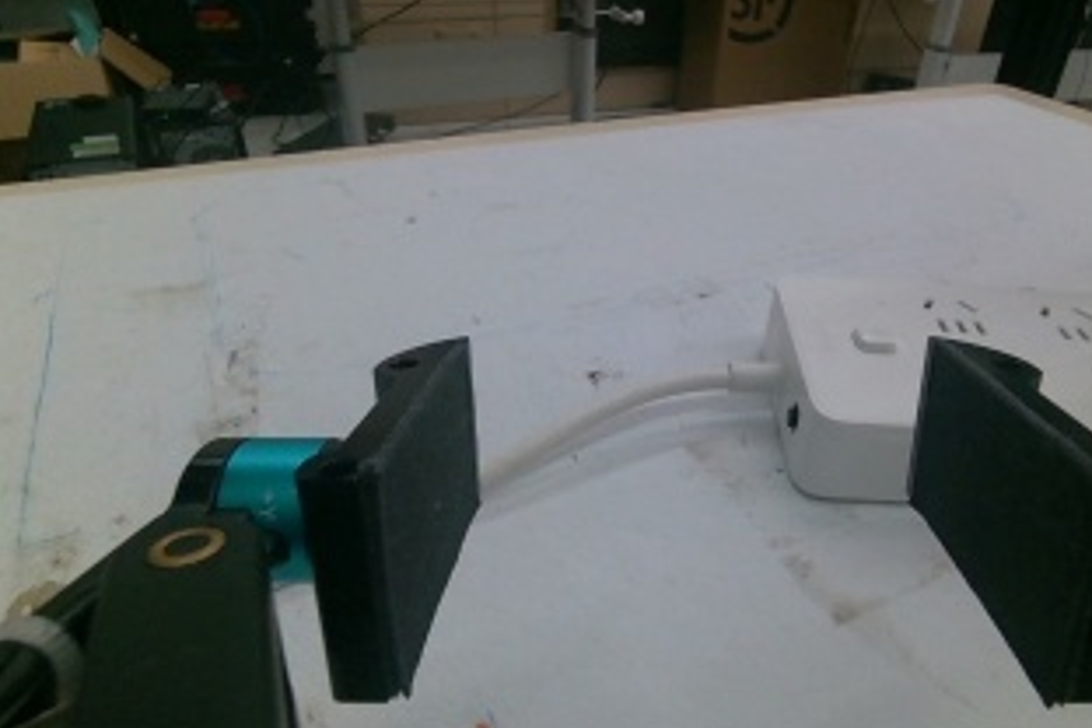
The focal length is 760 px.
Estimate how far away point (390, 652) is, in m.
0.079
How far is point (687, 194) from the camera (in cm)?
41.6
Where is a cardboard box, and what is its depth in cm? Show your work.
Pixel: (768, 43)
Endpoints: (684, 36), (848, 36)
Apparent size = 848 − 684 = 164 px
Physical size ≈ 56.6 cm
Distance from the camera = focal length × physical size ÷ apparent size = 760 × 56.6 ÷ 164 = 262.3 cm
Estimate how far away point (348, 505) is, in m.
0.075
